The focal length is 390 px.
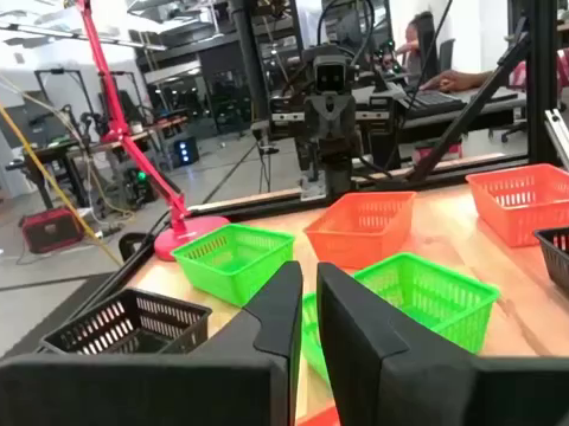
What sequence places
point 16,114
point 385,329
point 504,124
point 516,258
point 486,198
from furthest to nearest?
point 16,114 → point 504,124 → point 486,198 → point 516,258 → point 385,329

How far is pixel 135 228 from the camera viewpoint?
353.2 cm

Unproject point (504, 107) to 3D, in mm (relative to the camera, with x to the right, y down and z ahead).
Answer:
(540, -261, 958)

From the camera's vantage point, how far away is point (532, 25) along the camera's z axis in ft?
2.098

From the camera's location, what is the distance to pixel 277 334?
65 mm

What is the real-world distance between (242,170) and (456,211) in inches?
145.96

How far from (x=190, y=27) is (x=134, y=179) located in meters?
1.868

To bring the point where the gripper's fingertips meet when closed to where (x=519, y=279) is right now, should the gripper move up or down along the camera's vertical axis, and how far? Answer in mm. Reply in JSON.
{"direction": "down", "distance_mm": 50}

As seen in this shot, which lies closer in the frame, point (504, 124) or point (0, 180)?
point (504, 124)

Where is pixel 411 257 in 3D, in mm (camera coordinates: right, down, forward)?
(126, 44, 384)

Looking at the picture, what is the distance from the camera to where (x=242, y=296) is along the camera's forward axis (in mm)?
466

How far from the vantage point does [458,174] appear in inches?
28.72

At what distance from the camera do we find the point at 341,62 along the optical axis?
561 millimetres

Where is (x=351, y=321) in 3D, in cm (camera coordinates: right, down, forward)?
(1.3, 2.1, 7.3)

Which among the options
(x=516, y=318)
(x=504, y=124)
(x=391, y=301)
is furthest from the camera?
(x=504, y=124)

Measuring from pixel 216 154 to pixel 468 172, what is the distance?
4.395 m

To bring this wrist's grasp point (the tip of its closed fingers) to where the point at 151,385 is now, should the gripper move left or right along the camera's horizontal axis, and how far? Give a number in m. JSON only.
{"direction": "left", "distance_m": 0.019}

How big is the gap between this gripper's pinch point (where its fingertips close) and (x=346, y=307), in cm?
3.3

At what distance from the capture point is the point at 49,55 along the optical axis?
14.310 feet

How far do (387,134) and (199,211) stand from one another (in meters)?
0.440

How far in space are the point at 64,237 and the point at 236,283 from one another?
3.676 m

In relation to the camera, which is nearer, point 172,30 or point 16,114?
point 16,114

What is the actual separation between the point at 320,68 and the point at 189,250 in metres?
0.330

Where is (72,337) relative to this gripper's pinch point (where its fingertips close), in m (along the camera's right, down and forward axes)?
(-0.236, 0.116, 0.295)

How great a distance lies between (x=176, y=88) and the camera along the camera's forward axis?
4.563 metres

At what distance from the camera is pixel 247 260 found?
589 millimetres

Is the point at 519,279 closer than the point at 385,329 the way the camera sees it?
No
